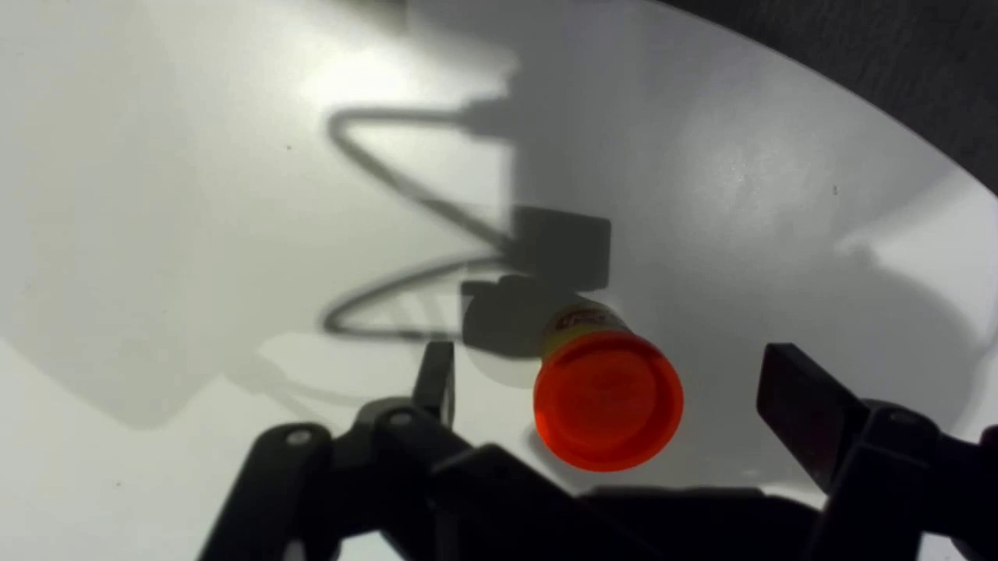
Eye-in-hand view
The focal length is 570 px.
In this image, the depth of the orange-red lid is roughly 8.0 inches.
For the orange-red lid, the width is 2.1 inches.
